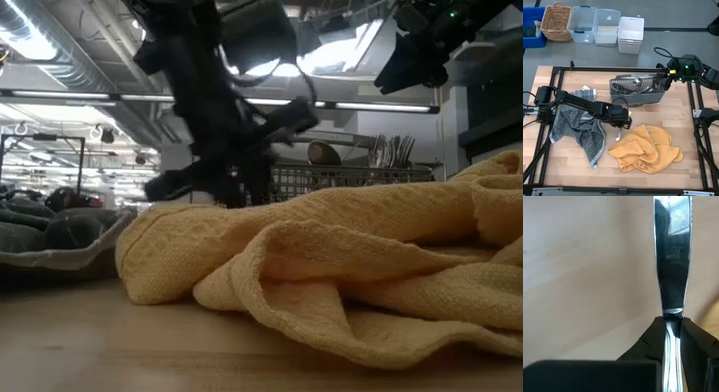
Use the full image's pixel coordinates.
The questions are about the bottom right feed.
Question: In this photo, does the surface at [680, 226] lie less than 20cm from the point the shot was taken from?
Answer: Yes

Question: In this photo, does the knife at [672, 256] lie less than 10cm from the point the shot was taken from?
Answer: Yes

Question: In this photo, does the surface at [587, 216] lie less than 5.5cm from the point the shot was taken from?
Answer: No

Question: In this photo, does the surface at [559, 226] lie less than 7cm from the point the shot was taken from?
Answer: No

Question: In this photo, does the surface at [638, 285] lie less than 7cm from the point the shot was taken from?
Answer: No

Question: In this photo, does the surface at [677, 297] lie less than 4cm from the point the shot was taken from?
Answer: No

